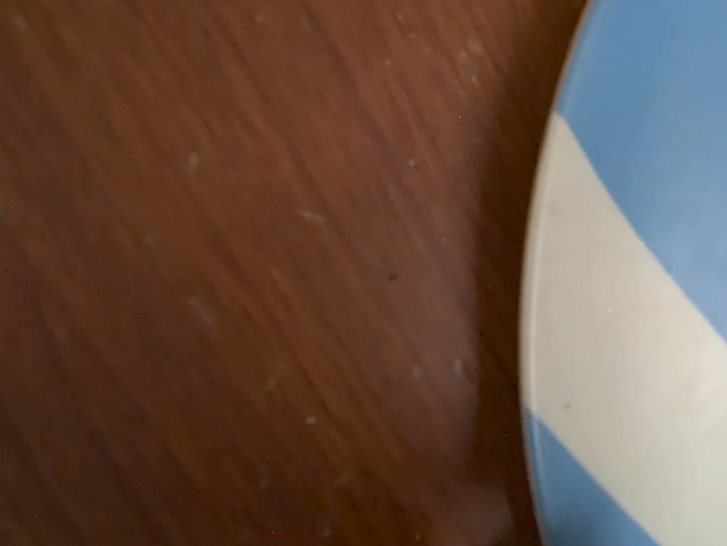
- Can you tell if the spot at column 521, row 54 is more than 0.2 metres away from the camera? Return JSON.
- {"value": false}
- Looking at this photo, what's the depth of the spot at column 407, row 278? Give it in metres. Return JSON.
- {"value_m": 0.103}
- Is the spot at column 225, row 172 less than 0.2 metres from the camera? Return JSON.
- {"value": true}
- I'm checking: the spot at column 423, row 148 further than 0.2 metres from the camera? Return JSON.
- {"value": false}
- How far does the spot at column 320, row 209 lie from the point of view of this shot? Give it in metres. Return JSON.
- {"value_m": 0.101}
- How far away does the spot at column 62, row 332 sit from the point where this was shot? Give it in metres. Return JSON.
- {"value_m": 0.101}
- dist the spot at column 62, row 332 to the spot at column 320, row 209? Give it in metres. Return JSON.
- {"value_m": 0.032}
